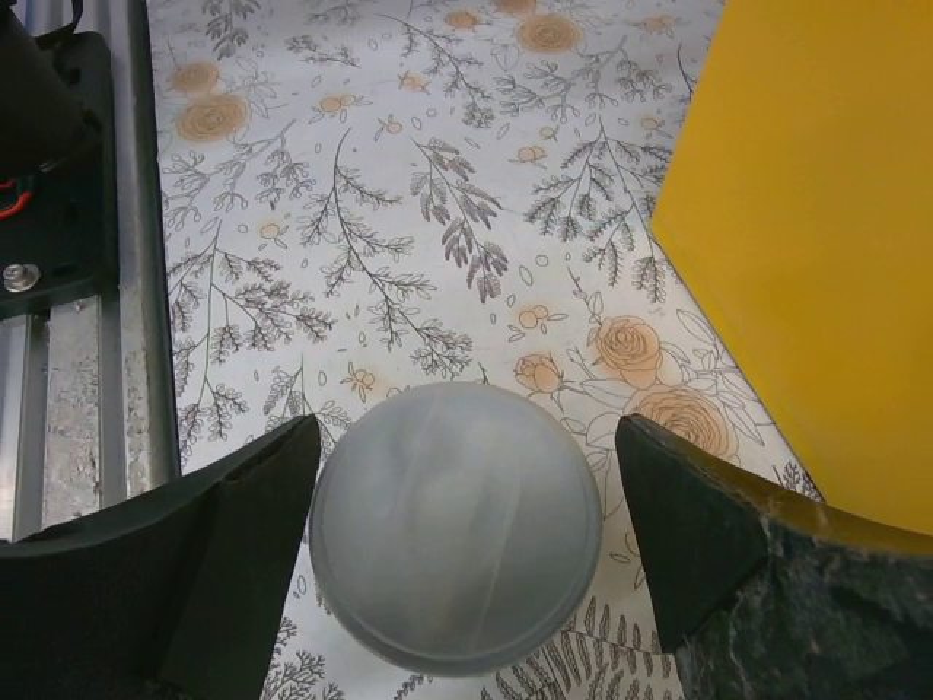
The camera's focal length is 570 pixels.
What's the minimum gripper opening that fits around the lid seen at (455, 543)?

Close to 67mm.

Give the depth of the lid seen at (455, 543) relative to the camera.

Its depth is about 127mm.

